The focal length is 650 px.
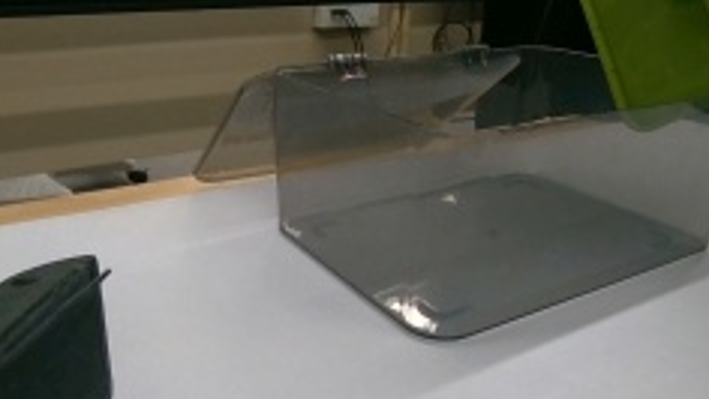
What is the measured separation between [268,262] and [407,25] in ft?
5.04

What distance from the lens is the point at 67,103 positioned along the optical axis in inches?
54.91

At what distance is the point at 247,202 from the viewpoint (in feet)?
1.49

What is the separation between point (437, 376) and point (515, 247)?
6.9 centimetres

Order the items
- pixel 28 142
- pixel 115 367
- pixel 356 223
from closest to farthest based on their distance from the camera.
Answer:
pixel 115 367
pixel 356 223
pixel 28 142

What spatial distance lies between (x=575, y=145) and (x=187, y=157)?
135.7 centimetres

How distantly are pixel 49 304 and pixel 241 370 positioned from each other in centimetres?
20.3

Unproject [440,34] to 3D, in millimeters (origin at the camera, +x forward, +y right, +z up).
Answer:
(1874, 239, 463)

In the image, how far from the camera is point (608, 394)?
0.857 feet

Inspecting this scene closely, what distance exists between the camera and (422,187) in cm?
27.1

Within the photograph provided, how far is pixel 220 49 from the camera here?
154.5 cm

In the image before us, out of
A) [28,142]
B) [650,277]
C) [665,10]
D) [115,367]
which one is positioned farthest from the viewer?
[28,142]

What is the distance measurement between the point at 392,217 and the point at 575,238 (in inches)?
3.71

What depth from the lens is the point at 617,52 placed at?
1.383 ft

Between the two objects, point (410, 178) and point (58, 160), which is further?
point (58, 160)

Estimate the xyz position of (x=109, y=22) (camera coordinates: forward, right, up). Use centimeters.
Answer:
(139.0, -51.9, 37.3)

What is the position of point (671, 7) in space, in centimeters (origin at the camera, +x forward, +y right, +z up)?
(39.3, 18.6, 11.3)

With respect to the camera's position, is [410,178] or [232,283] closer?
[410,178]

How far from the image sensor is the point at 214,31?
4.992 feet

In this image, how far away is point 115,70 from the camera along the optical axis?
4.688 feet

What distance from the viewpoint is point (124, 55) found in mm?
1428

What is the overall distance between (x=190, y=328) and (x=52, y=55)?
4.052 feet

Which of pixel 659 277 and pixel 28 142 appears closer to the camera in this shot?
pixel 659 277
